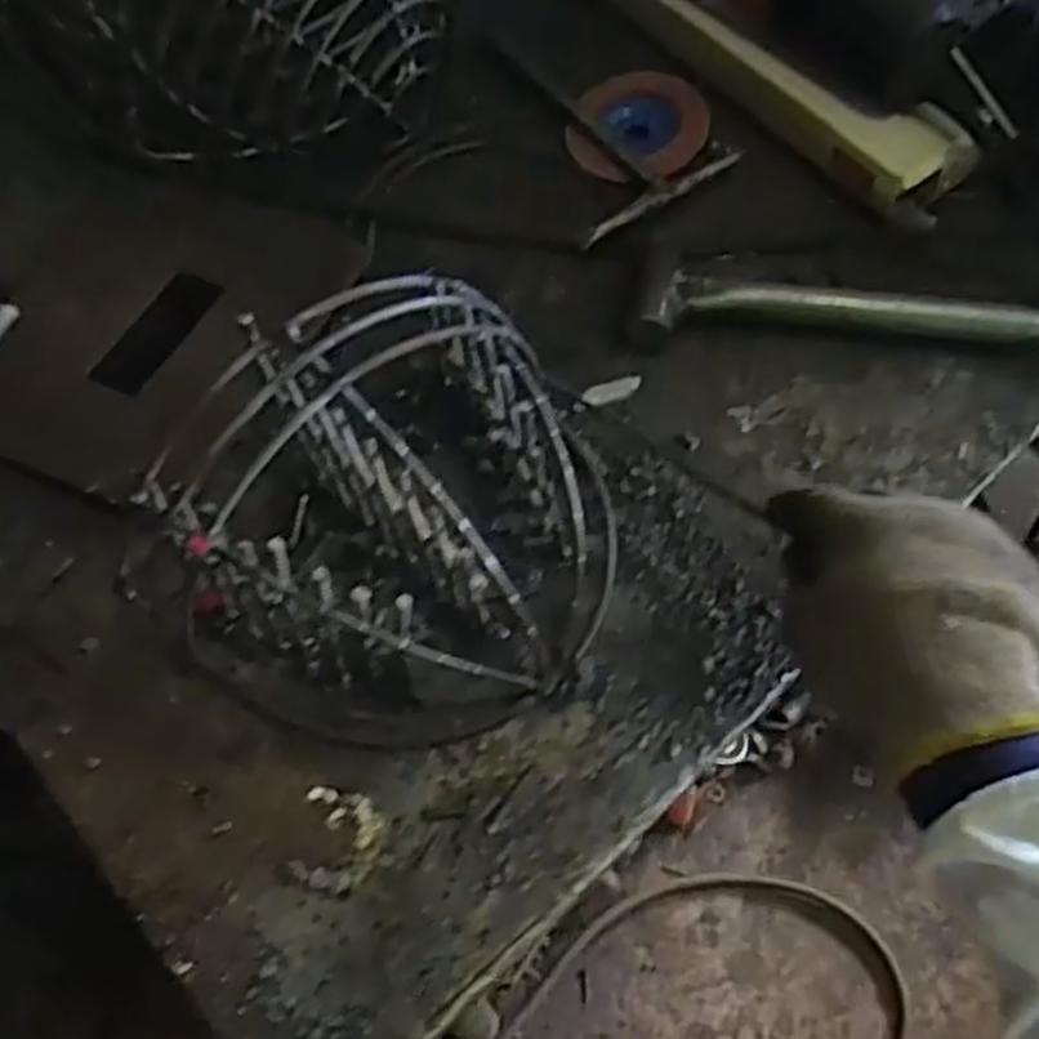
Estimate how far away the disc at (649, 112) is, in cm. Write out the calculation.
Endpoints: (565, 126), (710, 126)
Real size ≈ 9.8 cm
Size in the image = 710 − 565 = 145 px
Focal length ≈ 980 px
Depth = focal length × real size / size in the image = 980 × 9.8 / 145 = 66.2 cm
